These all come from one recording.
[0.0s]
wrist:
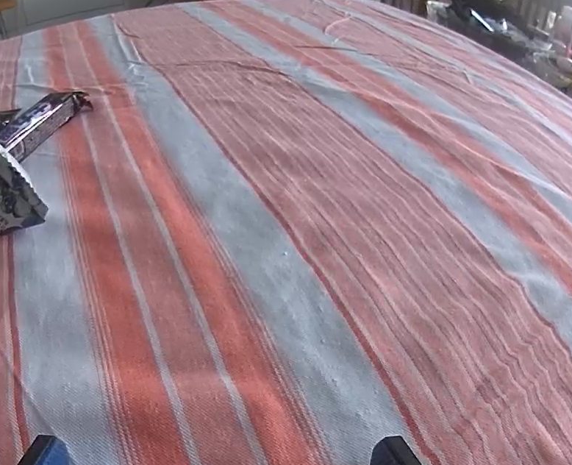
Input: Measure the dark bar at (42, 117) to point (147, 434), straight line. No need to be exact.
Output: about 8 in
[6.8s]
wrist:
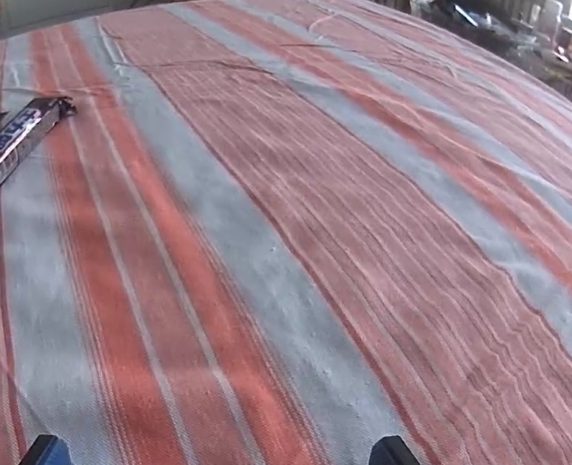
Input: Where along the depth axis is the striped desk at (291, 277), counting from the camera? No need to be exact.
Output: about 7 in
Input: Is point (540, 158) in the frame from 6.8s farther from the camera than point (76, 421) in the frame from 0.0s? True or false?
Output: true
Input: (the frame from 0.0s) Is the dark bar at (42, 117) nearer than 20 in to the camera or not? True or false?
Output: true
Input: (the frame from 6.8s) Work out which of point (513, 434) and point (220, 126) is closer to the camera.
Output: point (513, 434)
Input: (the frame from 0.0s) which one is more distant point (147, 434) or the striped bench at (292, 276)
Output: the striped bench at (292, 276)
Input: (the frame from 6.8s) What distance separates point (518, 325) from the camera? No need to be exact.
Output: about 7 in
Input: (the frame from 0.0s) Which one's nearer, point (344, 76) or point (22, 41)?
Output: point (344, 76)
